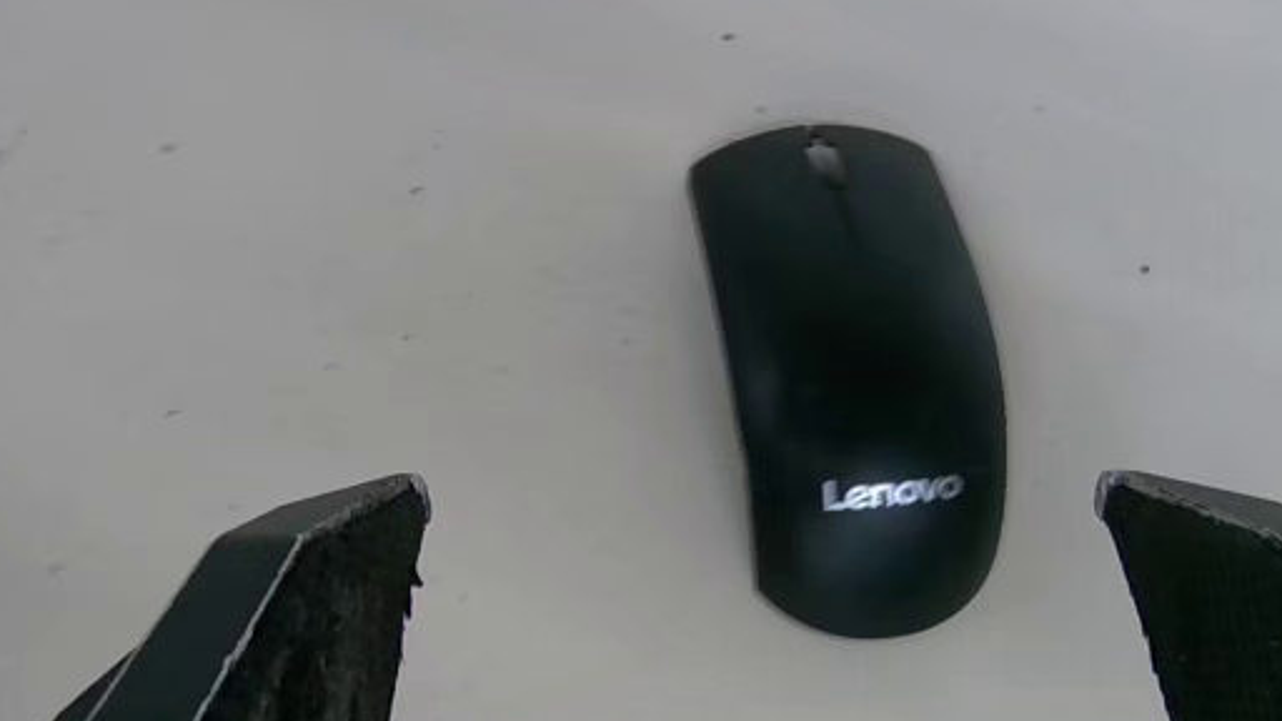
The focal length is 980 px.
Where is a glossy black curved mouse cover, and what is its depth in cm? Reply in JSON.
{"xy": [860, 349], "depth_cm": 18.2}
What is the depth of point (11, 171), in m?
0.214
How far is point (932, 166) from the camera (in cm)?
20.9
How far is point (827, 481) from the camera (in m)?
0.178
